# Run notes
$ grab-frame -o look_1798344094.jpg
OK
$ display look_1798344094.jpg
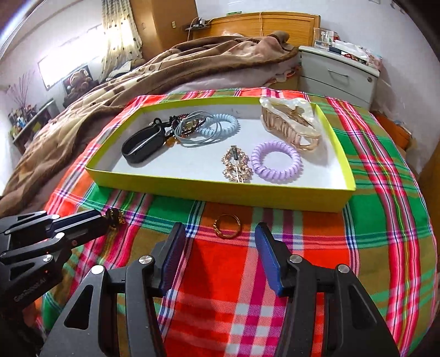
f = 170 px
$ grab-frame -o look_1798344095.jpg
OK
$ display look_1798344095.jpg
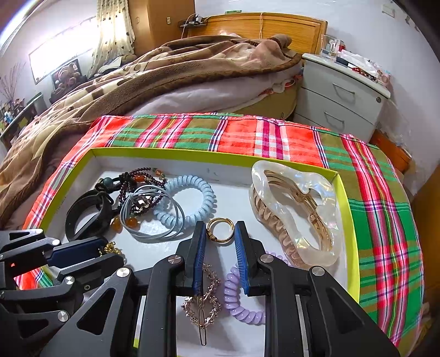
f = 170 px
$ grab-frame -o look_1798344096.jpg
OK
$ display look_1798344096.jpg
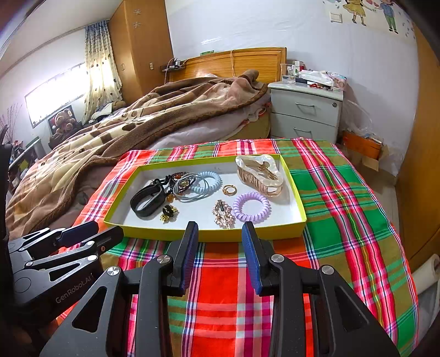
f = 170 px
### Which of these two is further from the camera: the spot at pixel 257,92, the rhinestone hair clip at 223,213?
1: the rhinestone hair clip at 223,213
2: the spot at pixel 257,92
2: the spot at pixel 257,92

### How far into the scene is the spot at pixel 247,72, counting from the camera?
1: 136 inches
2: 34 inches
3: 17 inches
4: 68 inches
2: 34 inches

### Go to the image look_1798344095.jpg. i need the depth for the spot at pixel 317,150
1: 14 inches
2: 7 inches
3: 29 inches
2: 7 inches

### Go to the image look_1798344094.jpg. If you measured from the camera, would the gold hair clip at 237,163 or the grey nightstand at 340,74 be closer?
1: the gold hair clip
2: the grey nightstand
1: the gold hair clip

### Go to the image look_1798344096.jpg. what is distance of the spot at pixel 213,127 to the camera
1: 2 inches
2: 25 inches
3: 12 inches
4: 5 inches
2: 25 inches

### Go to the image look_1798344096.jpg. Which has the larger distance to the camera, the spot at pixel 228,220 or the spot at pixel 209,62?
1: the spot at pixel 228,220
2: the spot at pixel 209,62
2: the spot at pixel 209,62

